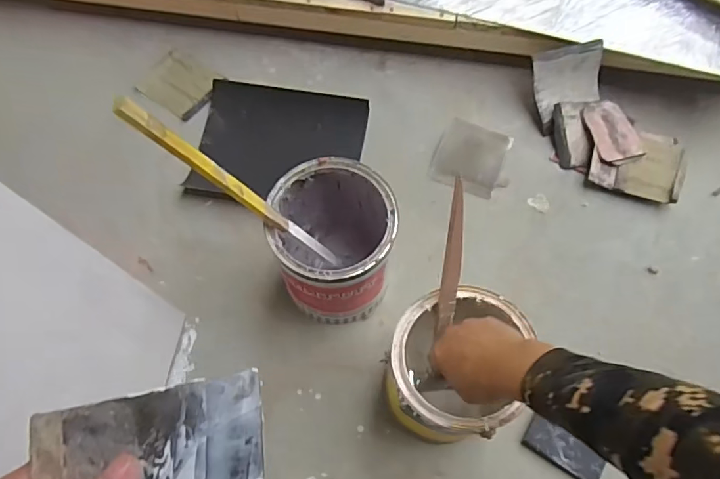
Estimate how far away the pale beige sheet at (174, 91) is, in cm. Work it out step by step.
Endpoints: (152, 67), (207, 103)
True span: about 11.8 cm
Span in pixels = sqrt((207 - 152)^2 + (103 - 67)^2) = 66 px
Focal length: about 500 px
Distance = focal length * true span / span in pixels = 500 * 11.8 / 66 = 89.4 cm
